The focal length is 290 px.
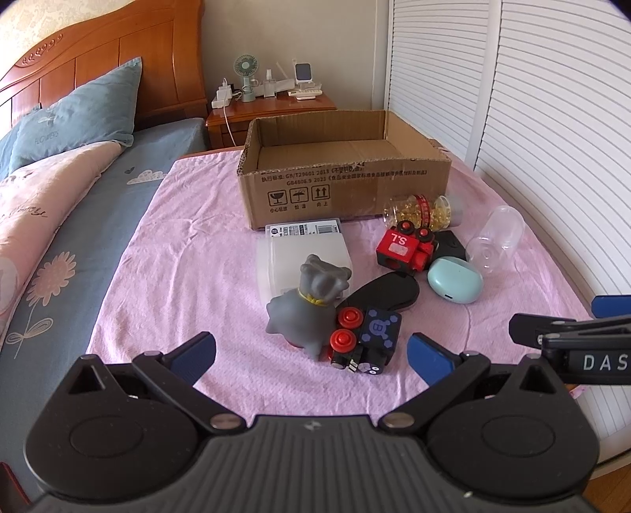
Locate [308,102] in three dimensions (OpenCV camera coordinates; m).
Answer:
(-0.012, -0.628, 1.014)

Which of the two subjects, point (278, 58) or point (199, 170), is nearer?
point (199, 170)

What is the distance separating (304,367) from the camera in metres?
0.23

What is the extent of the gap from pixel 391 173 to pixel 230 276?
21.3 cm

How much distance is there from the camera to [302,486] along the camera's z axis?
0.04 m

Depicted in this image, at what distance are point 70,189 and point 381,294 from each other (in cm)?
79.5

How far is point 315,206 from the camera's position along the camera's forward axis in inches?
13.34

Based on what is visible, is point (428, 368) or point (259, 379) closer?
point (428, 368)

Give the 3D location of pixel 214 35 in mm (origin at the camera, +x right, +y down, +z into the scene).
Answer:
(-434, -1024, 960)

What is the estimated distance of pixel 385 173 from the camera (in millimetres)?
316

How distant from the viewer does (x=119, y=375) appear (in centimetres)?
7.4

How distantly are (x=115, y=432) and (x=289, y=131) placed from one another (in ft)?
1.75

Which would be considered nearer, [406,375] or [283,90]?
[406,375]

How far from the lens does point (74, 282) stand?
1.348ft

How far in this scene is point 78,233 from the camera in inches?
20.24

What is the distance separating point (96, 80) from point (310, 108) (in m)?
0.91

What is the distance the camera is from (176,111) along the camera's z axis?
100.8 cm

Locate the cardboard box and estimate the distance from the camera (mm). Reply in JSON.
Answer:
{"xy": [343, 178], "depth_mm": 316}
